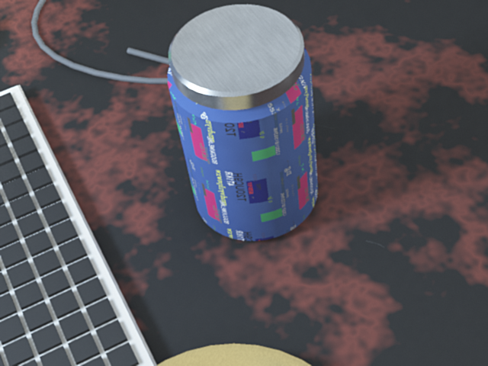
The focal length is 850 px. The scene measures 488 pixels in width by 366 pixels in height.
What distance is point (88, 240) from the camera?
1.945 ft

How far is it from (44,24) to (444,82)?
0.36 metres

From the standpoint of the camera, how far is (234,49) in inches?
20.01

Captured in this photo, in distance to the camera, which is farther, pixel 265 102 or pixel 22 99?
pixel 22 99

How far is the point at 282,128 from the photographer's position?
51.2 centimetres

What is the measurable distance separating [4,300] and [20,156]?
0.13 m

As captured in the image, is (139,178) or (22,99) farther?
(22,99)

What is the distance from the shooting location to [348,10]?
0.74m

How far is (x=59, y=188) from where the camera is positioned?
2.055 ft

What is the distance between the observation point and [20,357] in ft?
1.76

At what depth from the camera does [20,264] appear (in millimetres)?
582

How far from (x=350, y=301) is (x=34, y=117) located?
29.7 centimetres

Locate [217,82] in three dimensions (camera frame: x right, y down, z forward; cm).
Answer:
(-1.5, -5.8, 49.1)

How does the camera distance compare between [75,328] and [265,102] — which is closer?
[265,102]

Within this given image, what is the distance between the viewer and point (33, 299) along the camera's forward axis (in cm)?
56.3

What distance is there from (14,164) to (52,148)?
0.04m

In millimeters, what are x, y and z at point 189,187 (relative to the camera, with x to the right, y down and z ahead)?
(-41, 4, 632)
